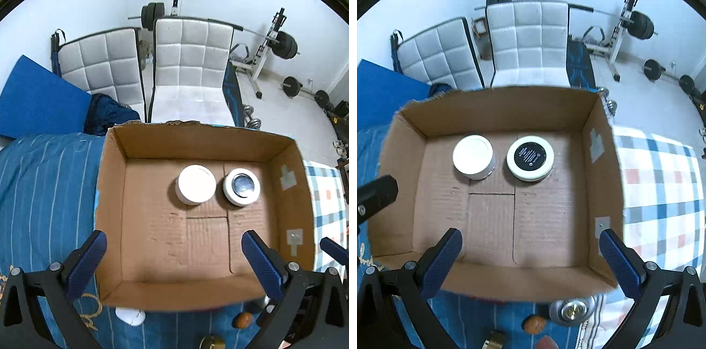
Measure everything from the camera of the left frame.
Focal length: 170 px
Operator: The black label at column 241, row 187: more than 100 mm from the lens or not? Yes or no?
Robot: Yes.
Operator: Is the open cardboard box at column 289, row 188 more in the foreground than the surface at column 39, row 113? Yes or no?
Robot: Yes.
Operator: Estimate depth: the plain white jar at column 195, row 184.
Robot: 28.8 cm.
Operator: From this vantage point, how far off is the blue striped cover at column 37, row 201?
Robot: 27.5 cm.
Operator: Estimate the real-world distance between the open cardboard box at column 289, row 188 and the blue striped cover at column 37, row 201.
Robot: 54.8 cm.
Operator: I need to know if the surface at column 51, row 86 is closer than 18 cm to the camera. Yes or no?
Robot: No.
